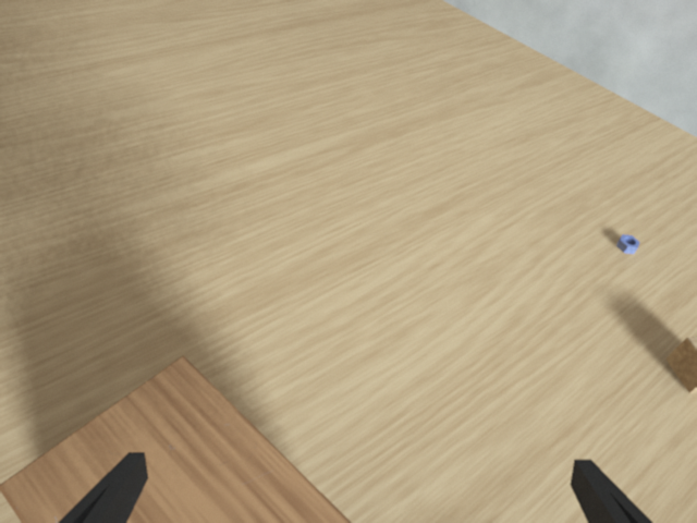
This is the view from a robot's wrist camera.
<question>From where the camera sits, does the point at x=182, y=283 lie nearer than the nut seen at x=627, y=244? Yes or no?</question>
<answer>Yes</answer>
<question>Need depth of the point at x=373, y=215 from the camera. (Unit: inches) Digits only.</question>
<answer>11.2</answer>
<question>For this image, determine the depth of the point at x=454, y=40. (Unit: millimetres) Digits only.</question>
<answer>453</answer>
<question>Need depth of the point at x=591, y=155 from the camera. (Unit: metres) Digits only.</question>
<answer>0.350</answer>
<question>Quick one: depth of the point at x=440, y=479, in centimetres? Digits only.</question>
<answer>18.8</answer>
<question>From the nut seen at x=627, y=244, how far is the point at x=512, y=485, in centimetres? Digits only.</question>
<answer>15.8</answer>
